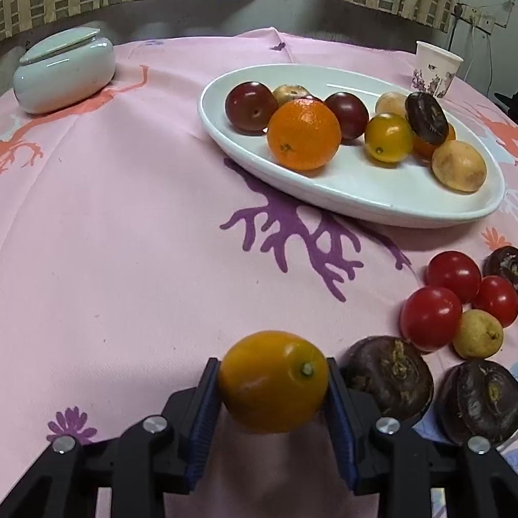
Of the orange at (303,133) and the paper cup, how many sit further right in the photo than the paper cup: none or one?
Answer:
None.
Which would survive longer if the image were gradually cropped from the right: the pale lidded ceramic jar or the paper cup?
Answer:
The pale lidded ceramic jar.
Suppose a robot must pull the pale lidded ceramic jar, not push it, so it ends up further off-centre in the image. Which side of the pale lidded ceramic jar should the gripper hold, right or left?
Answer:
Left.
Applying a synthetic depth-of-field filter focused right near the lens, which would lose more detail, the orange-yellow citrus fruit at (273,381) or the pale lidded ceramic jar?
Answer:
The pale lidded ceramic jar.
